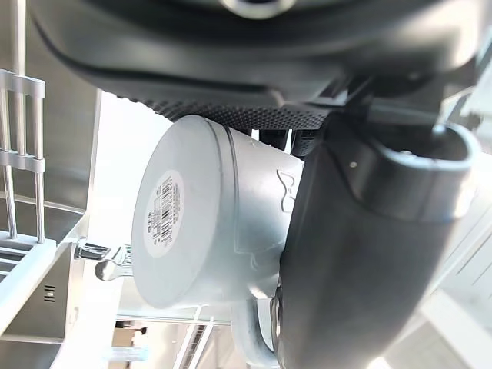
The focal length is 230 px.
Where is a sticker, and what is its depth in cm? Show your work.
Location: (166, 201)
Edge pixels: (160, 256), (168, 171)
Apparent span = sqrt((168 - 160)**2 + (256 - 171)**2) = 85 px
Physical span ~ 3.0 cm
Distance = focal length * physical span / apparent span = 230 * 3.0 / 85 = 8.1 cm
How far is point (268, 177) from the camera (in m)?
0.077
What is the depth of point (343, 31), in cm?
4.0
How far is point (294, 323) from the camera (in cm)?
6.8
